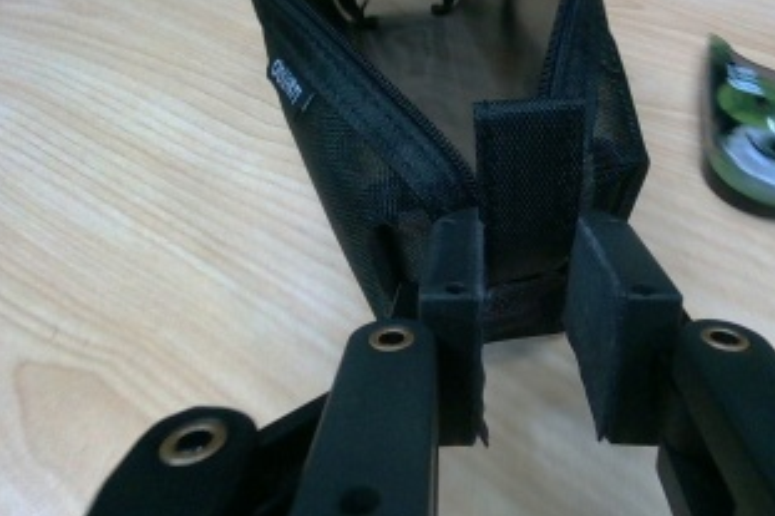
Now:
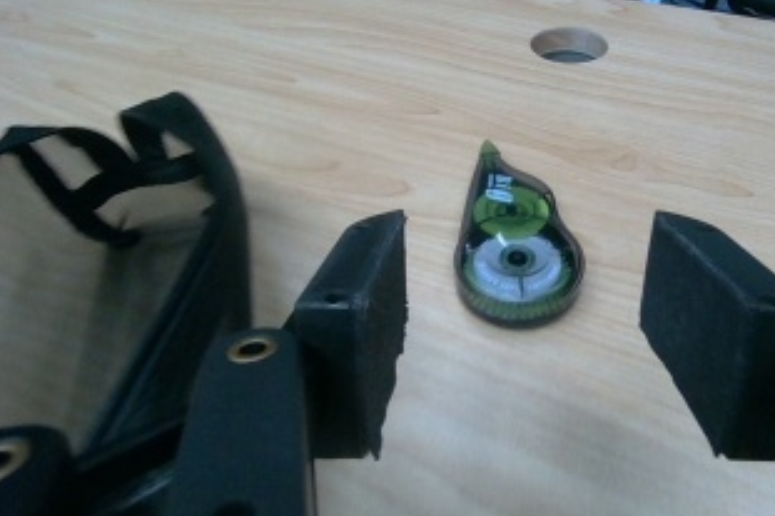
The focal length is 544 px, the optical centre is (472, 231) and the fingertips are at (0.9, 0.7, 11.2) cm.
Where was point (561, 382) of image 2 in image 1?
out of view
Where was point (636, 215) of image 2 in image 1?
out of view
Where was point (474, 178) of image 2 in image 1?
[704, 70]
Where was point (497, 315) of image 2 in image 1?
[766, 200]
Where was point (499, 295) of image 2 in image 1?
[770, 179]
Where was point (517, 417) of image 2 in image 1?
out of view
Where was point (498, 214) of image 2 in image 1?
[747, 103]
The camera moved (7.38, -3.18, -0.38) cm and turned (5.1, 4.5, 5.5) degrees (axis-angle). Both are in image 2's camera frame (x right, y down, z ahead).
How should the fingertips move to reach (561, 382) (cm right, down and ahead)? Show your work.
Match in image 1: out of view, so can't triangulate
Estimated depth: about 18.3 cm
Right of the camera = (x - centre x) * depth / focal length = (561 - 472) * 18.3 / 544 = 3.0 cm
Down from the camera = (y - centre y) * depth / focal length = (382 - 231) * 18.3 / 544 = 5.1 cm
From the fingertips = (right, down, depth) - fingertips = (3.0, 5.1, 18.3) - (0.9, 0.7, 11.2) = (2.1, 4.4, 7.1) cm
Would the fingertips close on that exact spot? no
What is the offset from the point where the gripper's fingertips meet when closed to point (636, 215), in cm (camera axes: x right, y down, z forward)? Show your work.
Match in image 1: out of view, so can't triangulate
Estimated depth: about 23.8 cm
Right of the camera = (x - centre x) * depth / focal length = (636 - 472) * 23.8 / 544 = 7.2 cm
Down from the camera = (y - centre y) * depth / focal length = (215 - 231) * 23.8 / 544 = -0.7 cm
From the fingertips = (right, down, depth) - fingertips = (7.2, -0.7, 23.8) - (0.9, 0.7, 11.2) = (6.3, -1.4, 12.6) cm
Would the fingertips close on that exact spot? no
